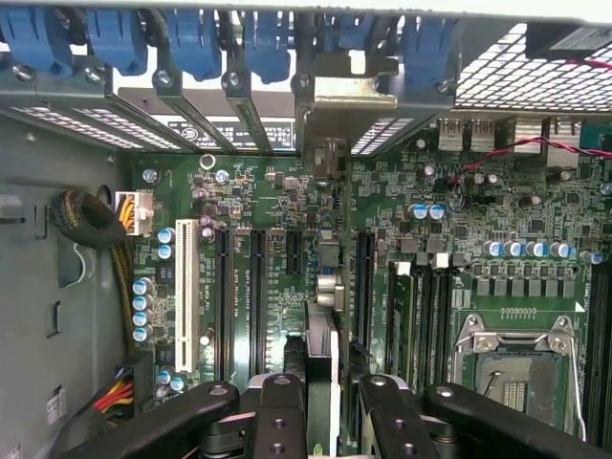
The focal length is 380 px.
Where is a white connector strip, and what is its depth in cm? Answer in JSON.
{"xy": [187, 260], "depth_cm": 20.6}
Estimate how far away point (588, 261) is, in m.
0.221
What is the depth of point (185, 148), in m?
0.202
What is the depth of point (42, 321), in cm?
15.5
